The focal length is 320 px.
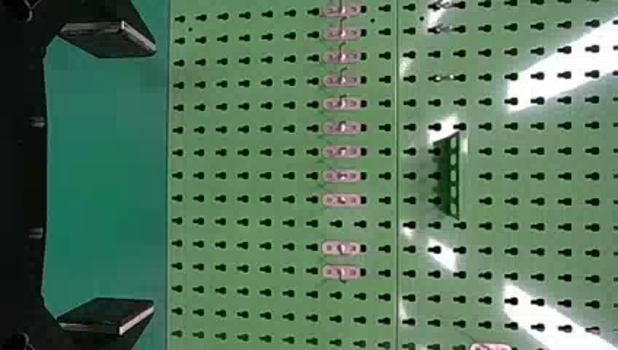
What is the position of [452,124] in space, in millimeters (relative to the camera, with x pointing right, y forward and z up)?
(288, 636, 108)

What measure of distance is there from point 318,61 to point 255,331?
59.3 centimetres

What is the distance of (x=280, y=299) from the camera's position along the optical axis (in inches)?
26.41

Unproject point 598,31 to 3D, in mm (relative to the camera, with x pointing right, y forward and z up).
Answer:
(562, 610, 287)

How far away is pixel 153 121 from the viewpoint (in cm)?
66.3

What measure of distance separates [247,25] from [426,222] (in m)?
0.567

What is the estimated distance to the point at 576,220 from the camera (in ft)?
2.005

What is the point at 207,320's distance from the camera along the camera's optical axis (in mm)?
687

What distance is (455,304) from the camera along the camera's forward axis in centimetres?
63.3

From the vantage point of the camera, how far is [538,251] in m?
0.638

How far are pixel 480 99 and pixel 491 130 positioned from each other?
66 millimetres

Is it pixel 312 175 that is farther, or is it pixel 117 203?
pixel 312 175

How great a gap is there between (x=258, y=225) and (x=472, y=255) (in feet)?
1.459

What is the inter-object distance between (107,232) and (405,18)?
71.1 centimetres

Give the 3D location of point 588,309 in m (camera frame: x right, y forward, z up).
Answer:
(0.542, 0.608, -0.258)

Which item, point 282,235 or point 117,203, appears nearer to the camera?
point 117,203

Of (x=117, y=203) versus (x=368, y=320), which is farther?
(x=368, y=320)

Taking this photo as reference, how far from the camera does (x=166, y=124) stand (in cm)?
69.9

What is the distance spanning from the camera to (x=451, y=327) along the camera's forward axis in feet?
2.082

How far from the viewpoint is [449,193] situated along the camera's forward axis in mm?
607

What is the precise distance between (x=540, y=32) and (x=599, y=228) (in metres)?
0.402
